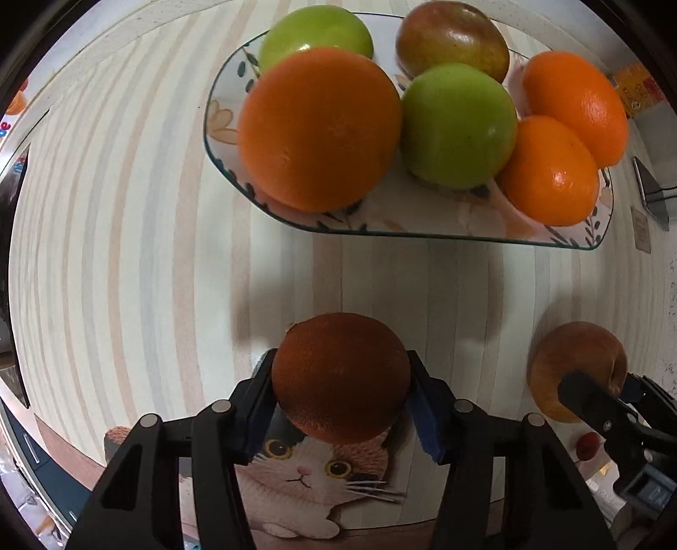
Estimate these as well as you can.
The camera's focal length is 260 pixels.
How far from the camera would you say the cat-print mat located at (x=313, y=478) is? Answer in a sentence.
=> The cat-print mat located at (x=313, y=478) sits 13.1 cm from the camera.
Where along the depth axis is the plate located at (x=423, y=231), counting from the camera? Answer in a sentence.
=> The plate located at (x=423, y=231) is at a depth of 10.1 cm.
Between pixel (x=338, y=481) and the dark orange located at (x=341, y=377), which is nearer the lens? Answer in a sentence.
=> Looking at the dark orange located at (x=341, y=377) and pixel (x=338, y=481), the camera sits closer to the dark orange located at (x=341, y=377).
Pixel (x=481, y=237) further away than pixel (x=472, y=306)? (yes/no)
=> no
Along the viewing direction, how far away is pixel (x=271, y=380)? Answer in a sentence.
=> Relative to the camera, pixel (x=271, y=380) sits at a depth of 9.3 cm.
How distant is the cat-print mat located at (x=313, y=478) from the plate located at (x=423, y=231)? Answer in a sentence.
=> Going straight from the plate located at (x=423, y=231) to the cat-print mat located at (x=313, y=478) covers 15.5 cm.
